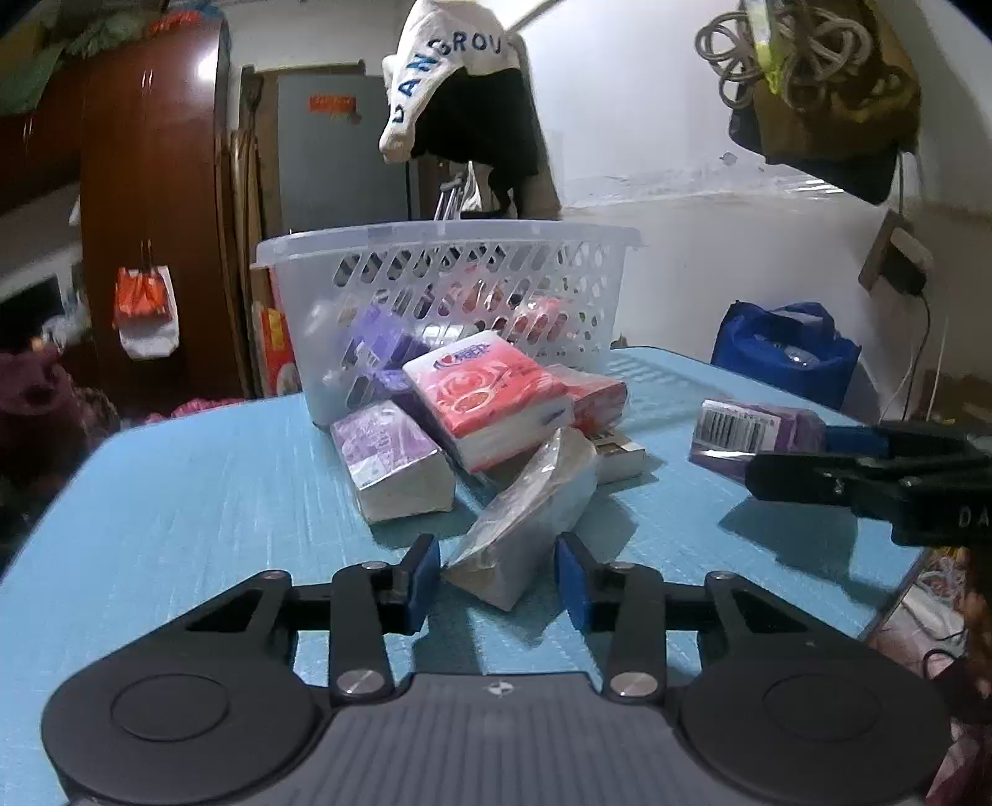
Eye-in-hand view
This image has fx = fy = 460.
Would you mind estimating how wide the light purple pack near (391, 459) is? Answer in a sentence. It measures about 4.0 cm.
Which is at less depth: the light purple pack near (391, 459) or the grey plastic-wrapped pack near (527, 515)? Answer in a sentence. Pretty sure it's the grey plastic-wrapped pack.
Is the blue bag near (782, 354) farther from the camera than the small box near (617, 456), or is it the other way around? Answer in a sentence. The farther one is the blue bag.
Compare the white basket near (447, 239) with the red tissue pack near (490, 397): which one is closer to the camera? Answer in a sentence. The red tissue pack sits closer.
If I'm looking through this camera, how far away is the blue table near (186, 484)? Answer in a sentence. That's 23.3 cm.
